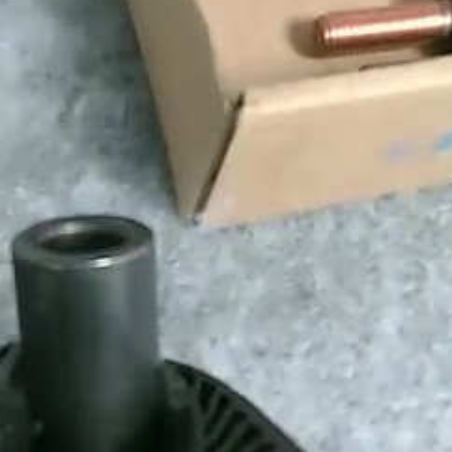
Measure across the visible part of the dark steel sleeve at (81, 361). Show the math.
Actual span ≈ 1.9 cm
Edges: (17, 367), (158, 356)
Span in the image = √((158 - 17)² + (367 - 356)²) = 141 px
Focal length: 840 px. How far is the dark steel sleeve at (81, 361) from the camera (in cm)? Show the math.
Depth = focal length · actual span / span in the image = 840 · 1.9 / 141 = 11.3 cm
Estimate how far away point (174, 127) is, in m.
0.168
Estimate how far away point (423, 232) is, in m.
0.178
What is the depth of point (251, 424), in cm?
10.8
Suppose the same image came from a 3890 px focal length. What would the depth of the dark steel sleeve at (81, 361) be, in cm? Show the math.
Depth = focal length · actual span / span in the image = 3890 · 1.9 / 141 = 52.4 cm
